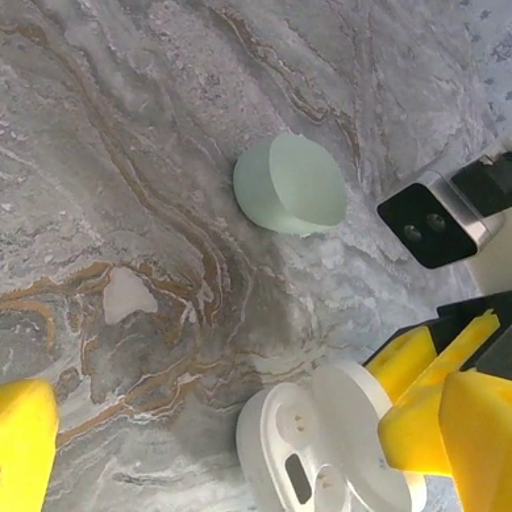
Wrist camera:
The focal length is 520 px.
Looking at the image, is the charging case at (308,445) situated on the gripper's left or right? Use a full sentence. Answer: For alignment with the charging case at (308,445), the direction of travel is right.
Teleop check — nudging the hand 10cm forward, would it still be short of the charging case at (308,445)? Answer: nope
